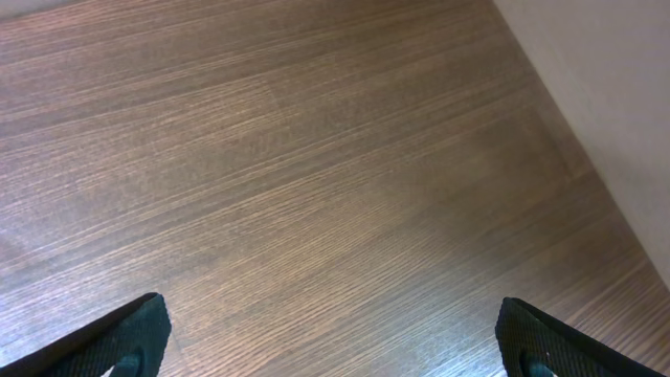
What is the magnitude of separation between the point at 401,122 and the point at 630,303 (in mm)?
327

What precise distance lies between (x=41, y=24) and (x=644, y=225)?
66.9 centimetres

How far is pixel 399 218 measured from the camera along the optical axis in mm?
345

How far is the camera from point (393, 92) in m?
0.377

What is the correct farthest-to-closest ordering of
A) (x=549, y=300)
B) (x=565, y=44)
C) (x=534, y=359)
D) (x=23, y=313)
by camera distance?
(x=565, y=44) > (x=549, y=300) > (x=23, y=313) > (x=534, y=359)

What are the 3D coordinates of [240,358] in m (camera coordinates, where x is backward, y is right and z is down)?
(-0.289, -0.078, 0.147)

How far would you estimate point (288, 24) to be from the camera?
1.215 feet

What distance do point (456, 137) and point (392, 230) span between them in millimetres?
133

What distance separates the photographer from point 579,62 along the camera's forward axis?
0.379 m

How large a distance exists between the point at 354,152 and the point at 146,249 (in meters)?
0.214

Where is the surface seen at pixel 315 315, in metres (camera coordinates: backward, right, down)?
(-0.309, -0.015, 0.117)

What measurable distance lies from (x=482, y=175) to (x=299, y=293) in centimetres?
23.4

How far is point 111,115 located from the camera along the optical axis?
0.313 metres

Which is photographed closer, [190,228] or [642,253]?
[190,228]

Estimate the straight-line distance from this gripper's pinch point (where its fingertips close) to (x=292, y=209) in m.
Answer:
0.235

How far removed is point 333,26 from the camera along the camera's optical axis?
0.381m

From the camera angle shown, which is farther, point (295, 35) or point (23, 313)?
point (295, 35)

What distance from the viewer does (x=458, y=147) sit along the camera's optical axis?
378 millimetres

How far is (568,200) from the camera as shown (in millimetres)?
391

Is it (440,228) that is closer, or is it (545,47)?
(440,228)

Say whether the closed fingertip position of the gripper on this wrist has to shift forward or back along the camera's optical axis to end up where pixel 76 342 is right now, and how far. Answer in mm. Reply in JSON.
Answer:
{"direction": "back", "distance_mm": 30}

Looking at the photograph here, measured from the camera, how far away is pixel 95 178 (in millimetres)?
298

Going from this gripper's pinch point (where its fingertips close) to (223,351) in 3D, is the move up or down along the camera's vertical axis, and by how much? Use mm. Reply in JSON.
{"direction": "down", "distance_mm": 105}

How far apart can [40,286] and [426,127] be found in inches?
15.15

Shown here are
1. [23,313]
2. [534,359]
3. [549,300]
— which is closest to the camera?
[534,359]

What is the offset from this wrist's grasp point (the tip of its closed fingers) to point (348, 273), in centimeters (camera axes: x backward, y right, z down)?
(-22.8, 1.6, 4.7)

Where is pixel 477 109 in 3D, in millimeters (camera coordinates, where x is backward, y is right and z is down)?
(-394, 170, -91)
